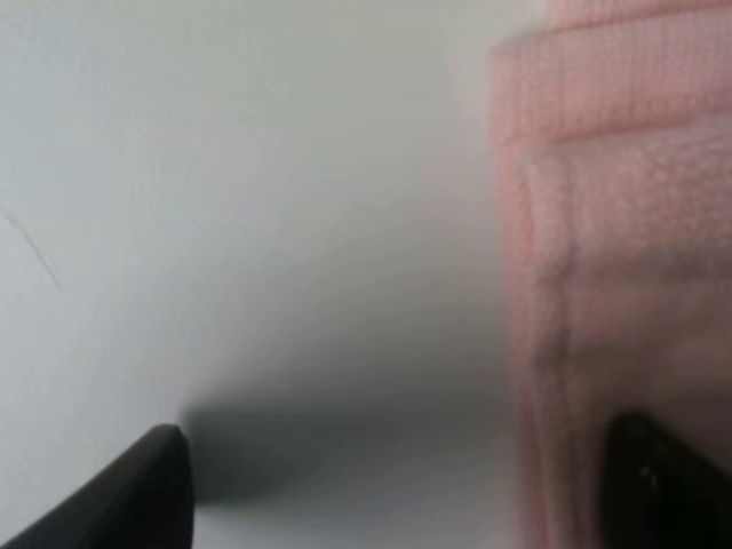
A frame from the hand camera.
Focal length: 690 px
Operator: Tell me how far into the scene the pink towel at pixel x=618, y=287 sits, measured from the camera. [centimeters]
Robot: roughly 11.2 cm
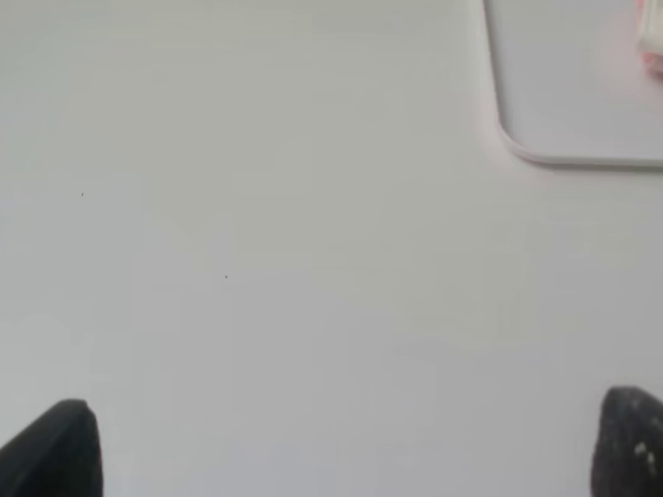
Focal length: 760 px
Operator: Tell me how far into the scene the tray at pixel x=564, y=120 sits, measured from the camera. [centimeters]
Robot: roughly 54.1 cm
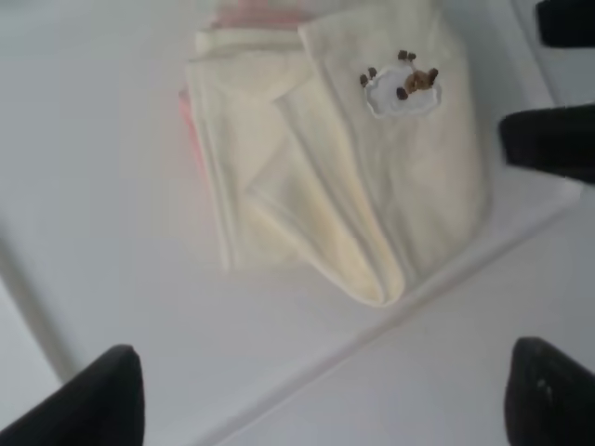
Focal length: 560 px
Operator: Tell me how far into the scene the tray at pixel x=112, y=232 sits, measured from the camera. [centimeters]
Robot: roughly 31.2 cm
